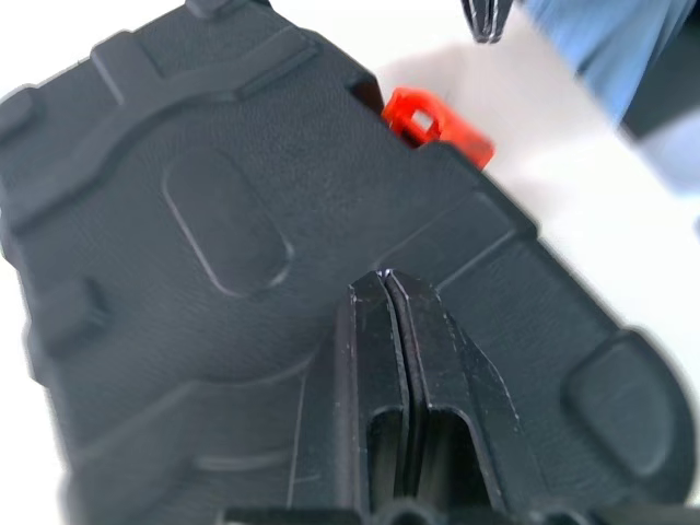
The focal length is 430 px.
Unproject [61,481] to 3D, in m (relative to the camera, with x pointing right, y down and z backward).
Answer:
(-0.067, 0.050, -0.099)

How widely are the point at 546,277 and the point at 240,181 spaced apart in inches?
3.36

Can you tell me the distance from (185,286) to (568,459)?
9.7cm

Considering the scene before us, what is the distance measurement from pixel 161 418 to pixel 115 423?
1.2 cm

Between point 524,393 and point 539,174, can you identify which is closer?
point 524,393

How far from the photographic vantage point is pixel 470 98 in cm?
19.8

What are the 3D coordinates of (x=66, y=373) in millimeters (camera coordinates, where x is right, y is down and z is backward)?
(-72, 28, -108)

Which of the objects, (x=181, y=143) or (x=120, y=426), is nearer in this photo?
(x=120, y=426)

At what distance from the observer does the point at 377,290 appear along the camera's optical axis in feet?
0.275

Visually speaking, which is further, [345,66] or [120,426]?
[345,66]

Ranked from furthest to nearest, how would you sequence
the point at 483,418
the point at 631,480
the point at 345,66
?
the point at 345,66 → the point at 631,480 → the point at 483,418

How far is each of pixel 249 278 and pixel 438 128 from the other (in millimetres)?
72

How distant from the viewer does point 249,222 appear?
0.117 m

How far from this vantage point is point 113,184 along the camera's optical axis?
13.3cm

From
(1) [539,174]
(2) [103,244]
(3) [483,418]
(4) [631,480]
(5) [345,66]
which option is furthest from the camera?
(1) [539,174]

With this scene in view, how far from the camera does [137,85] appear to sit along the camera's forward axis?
0.507 feet

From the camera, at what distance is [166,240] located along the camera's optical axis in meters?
0.119

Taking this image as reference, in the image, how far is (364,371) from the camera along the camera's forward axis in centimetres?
6.2

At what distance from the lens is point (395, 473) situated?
0.061 metres

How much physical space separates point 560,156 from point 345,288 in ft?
0.404

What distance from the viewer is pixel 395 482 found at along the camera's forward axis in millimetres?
62

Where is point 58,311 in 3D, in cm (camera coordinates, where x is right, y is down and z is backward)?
(-7.9, 1.3, -11.5)

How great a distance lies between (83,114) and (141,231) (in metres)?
0.065
